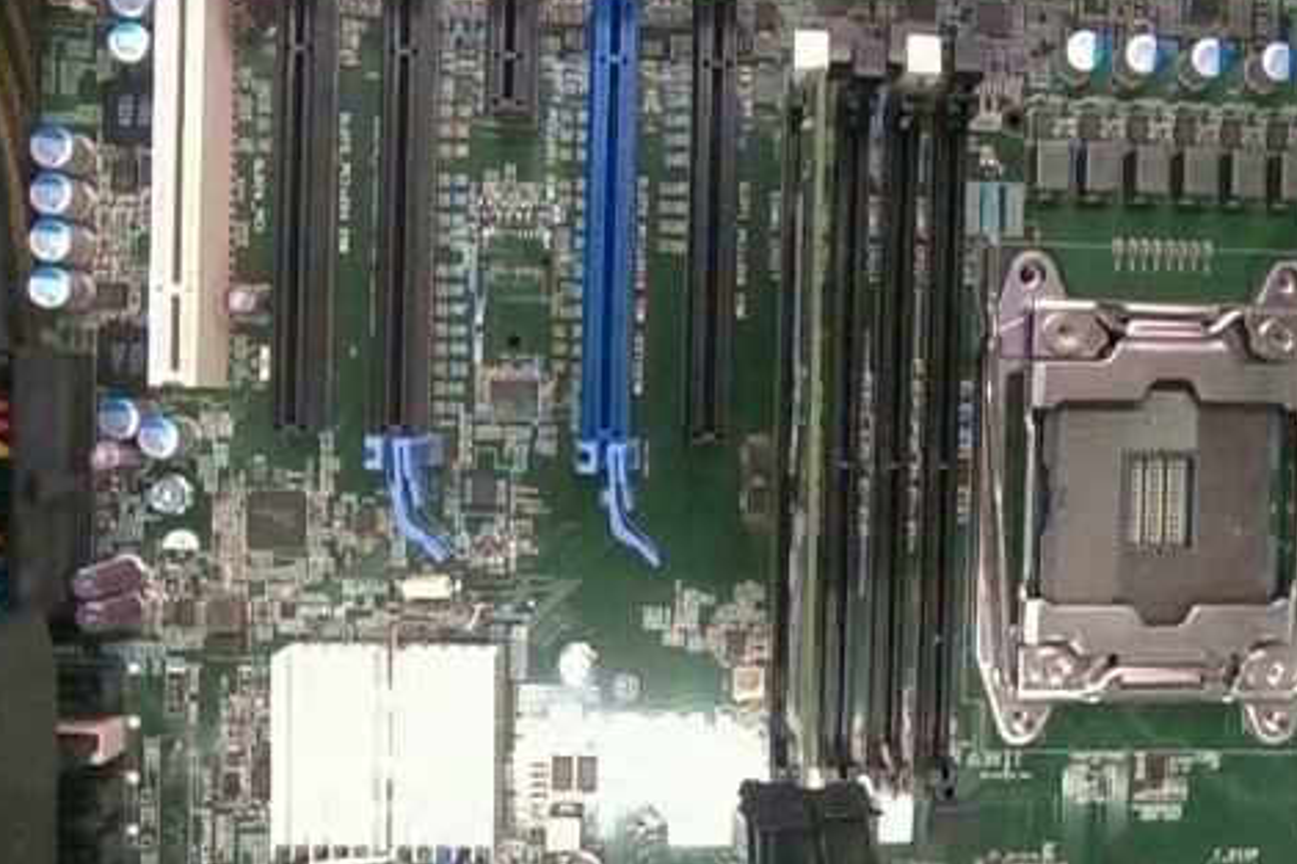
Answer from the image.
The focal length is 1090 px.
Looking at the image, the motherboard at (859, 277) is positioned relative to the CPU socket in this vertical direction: up.
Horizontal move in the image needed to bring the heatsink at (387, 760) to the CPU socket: right.
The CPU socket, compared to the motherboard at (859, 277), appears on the right side in the image.
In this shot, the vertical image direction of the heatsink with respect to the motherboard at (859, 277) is down.
